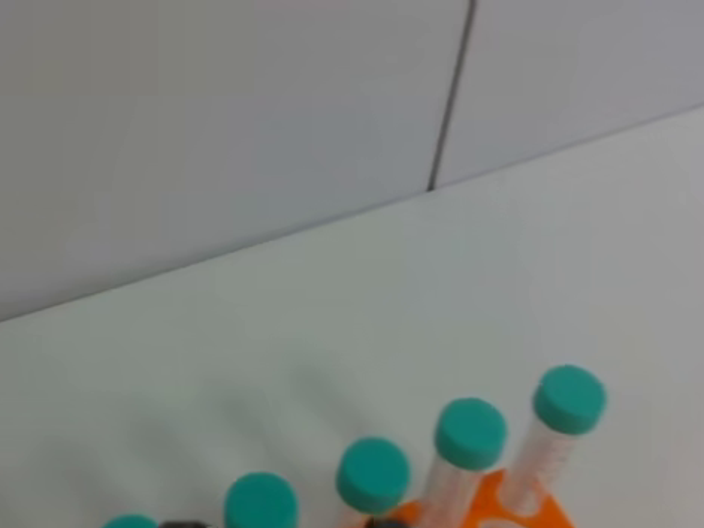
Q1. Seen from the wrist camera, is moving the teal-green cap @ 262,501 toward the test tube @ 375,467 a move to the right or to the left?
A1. Right

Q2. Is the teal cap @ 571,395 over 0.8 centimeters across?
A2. Yes

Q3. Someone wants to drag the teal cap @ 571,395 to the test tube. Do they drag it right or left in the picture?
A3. Left

